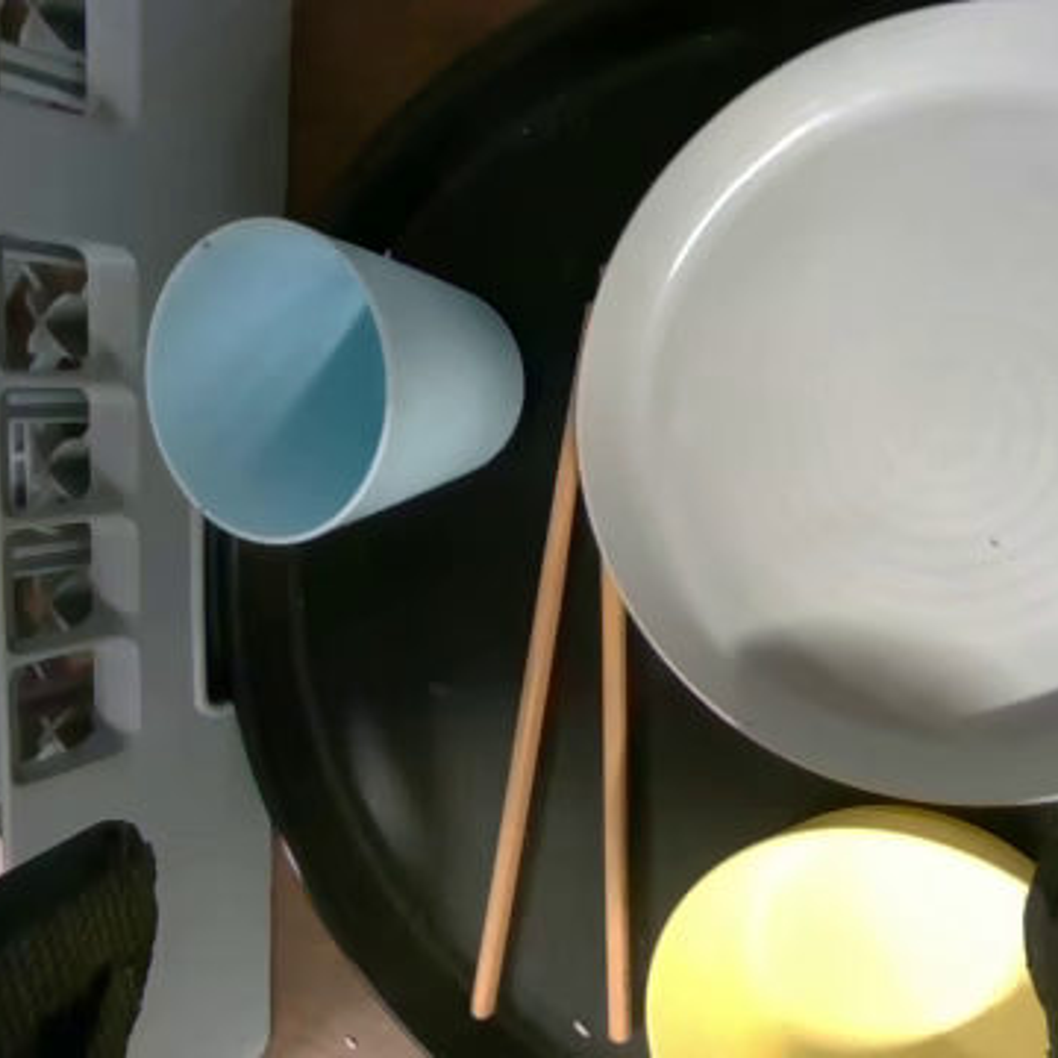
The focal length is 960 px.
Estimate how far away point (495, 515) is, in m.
0.305
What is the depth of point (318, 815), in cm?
34.6
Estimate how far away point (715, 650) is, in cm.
26.8
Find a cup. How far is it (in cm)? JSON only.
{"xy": [336, 368], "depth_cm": 27.5}
